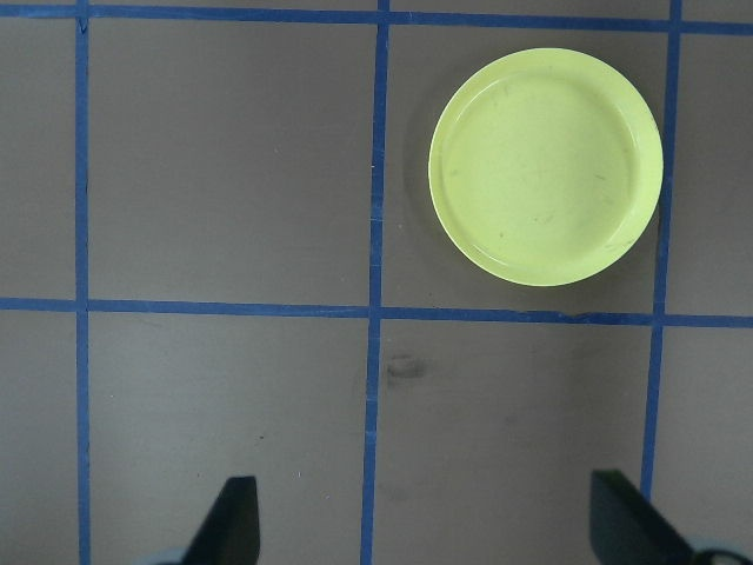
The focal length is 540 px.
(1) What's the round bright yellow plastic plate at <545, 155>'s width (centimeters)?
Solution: 18.2 centimeters
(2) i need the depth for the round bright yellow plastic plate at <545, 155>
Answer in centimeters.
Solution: 43.9 centimeters
